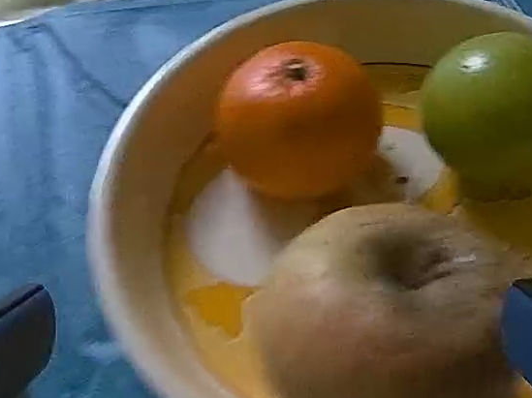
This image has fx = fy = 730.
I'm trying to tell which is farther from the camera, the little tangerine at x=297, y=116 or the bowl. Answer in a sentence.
The bowl is deeper.
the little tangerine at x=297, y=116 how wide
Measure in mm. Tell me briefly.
Maybe 57 mm.
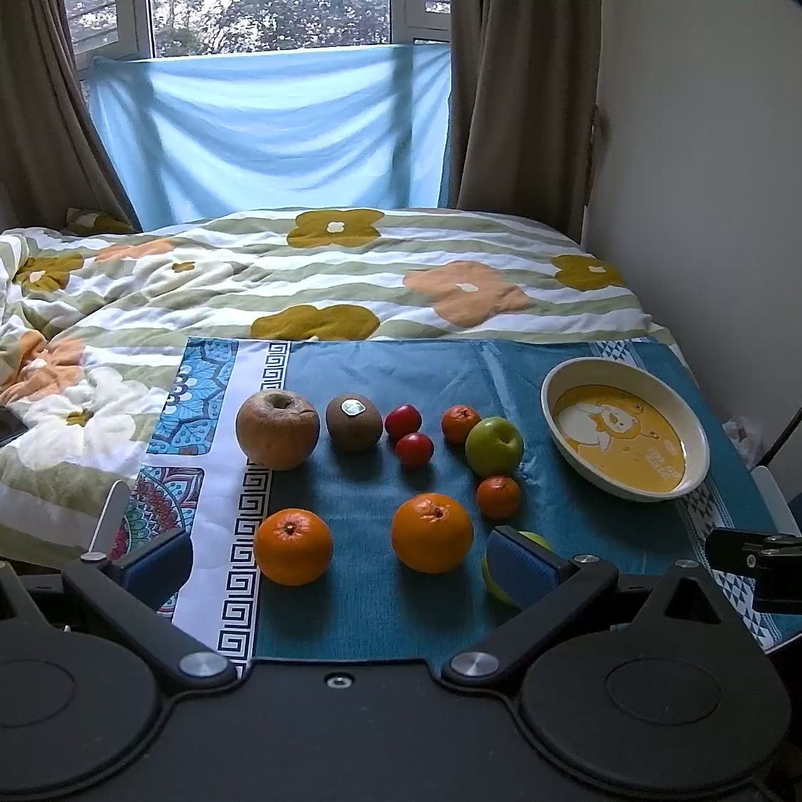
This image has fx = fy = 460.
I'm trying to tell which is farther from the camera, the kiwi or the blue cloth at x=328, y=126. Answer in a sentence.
The blue cloth is deeper.
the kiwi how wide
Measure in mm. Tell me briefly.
Maybe 48 mm.
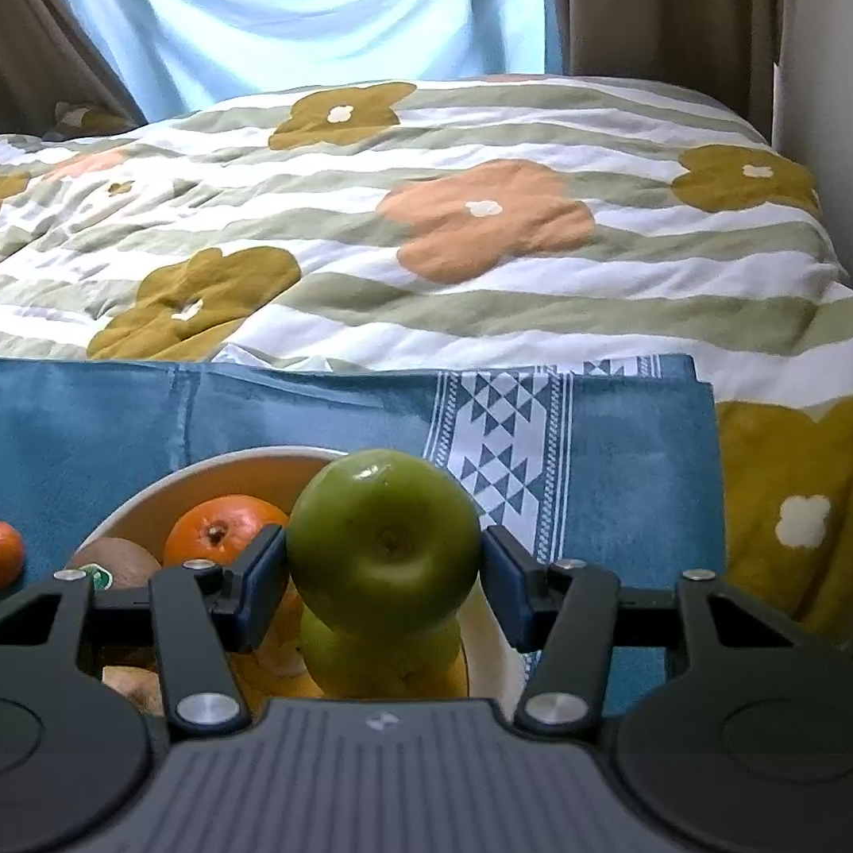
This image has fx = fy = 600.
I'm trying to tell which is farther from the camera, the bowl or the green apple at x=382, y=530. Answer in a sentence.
The bowl is deeper.
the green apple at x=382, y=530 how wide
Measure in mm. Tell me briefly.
Maybe 43 mm.
